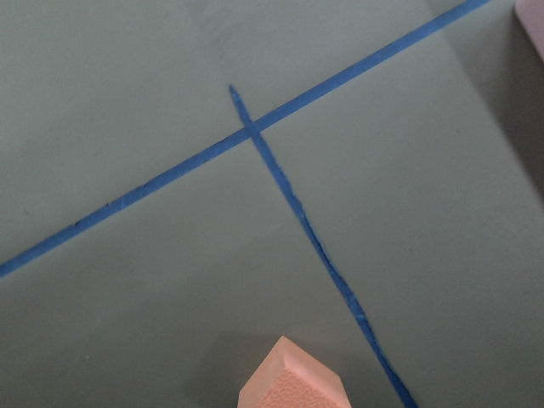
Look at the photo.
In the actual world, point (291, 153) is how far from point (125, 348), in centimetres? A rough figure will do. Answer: about 21 cm
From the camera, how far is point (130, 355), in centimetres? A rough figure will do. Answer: about 32 cm
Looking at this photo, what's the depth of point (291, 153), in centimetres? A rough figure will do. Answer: about 33 cm
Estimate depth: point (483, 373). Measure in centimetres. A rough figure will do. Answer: about 33 cm
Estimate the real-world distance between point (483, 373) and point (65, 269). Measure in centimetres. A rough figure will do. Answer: about 36 cm
